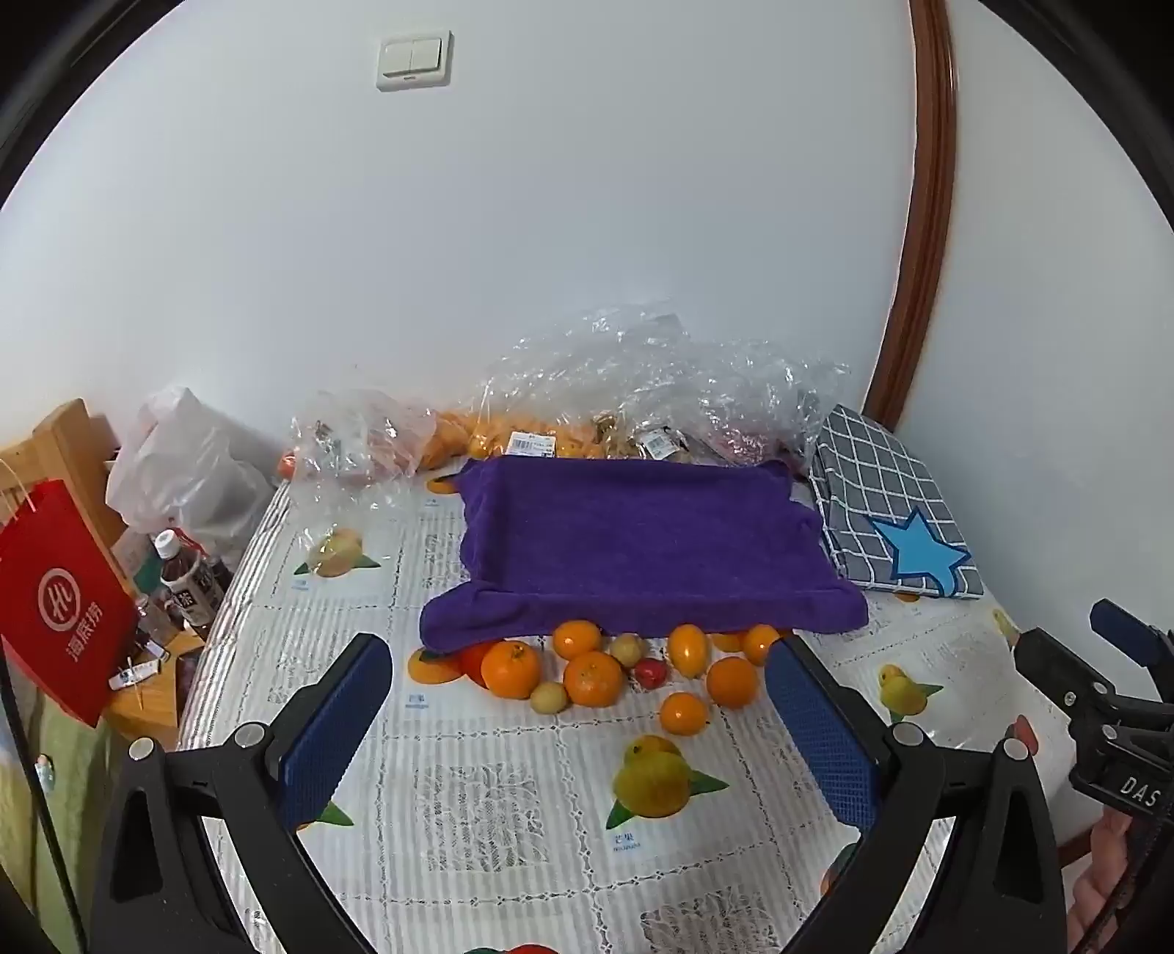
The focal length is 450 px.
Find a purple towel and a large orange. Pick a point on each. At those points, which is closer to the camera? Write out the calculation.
Purple towel: pixel (646, 548), depth ≈ 44.1 cm
Large orange: pixel (593, 677), depth ≈ 29.2 cm
Depths: 29.2 < 44.1
Closer: large orange
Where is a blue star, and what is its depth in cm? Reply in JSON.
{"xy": [919, 555], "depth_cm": 43.3}
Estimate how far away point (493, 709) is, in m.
0.29
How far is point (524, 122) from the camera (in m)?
0.40
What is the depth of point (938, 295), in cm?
53.1
